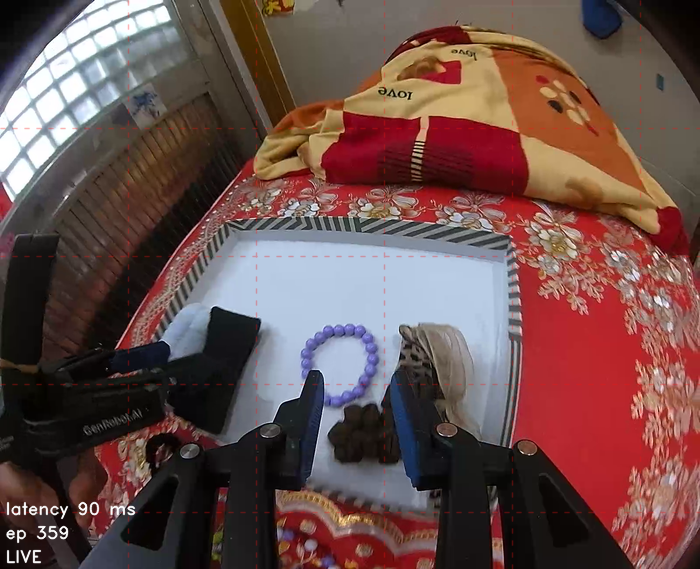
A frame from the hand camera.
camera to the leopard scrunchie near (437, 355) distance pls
16.5cm.
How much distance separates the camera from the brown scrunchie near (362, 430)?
16.2cm from the camera.
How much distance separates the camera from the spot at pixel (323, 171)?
Roughly 34.9cm from the viewpoint.
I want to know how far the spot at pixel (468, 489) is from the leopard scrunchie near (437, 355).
Looks like 11.7cm.
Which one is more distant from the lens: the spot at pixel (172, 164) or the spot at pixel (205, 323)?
The spot at pixel (172, 164) lies farther out.
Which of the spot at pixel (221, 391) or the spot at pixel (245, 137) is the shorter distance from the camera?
That would be the spot at pixel (221, 391).
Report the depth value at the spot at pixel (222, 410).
Estimated at 18.4cm.
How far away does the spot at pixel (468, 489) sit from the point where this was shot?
Somewhere near 5.2cm.
